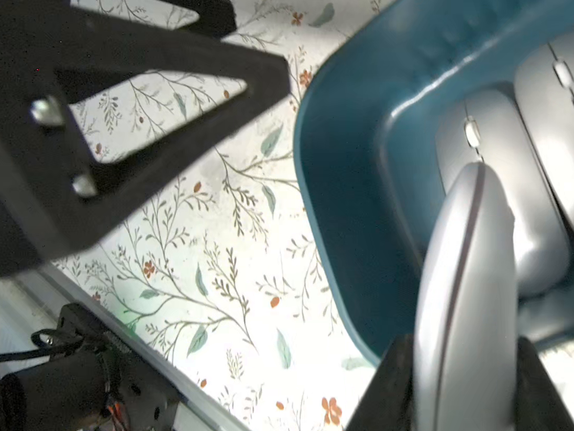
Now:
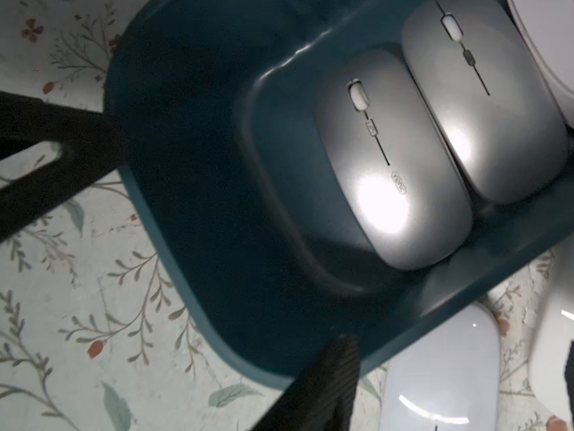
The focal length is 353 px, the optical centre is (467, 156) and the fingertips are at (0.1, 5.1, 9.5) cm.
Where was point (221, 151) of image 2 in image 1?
[364, 170]
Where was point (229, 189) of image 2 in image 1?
[367, 202]
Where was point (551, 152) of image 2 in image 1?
out of view
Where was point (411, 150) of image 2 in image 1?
[514, 189]
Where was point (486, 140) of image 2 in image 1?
out of view
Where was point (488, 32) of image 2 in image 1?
out of view
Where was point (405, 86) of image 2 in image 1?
[514, 128]
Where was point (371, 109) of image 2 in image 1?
[482, 147]
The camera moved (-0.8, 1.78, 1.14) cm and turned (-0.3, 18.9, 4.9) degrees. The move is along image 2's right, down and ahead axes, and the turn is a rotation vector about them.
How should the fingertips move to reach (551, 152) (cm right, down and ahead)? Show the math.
Same point in image 1: out of view, so can't triangulate
Depth ≈ 17.6 cm
Right of the camera = (x - centre x) × depth / focal length = (551 - 467) × 17.6 / 353 = 4.2 cm
Down from the camera = (y - centre y) × depth / focal length = (152 - 156) × 17.6 / 353 = -0.2 cm
From the fingertips = (right, down, depth) - fingertips = (4.2, -0.2, 17.6) - (0.1, 5.1, 9.5) = (4.1, -5.3, 8.1) cm
Between the fingers? no
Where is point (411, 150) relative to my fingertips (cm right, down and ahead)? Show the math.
Same point in image 1: (514, 189)
Lens distortion: small, but non-square pixels can throw off triangulation
Depth ≈ 17.6 cm
Right of the camera = (x - centre x) × depth / focal length = (411 - 467) × 17.6 / 353 = -2.8 cm
Down from the camera = (y - centre y) × depth / focal length = (150 - 156) × 17.6 / 353 = -0.3 cm
From the fingertips = (right, down, depth) - fingertips = (-2.8, -0.3, 17.6) - (0.1, 5.1, 9.5) = (-2.9, -5.4, 8.1) cm
Between the fingers? no
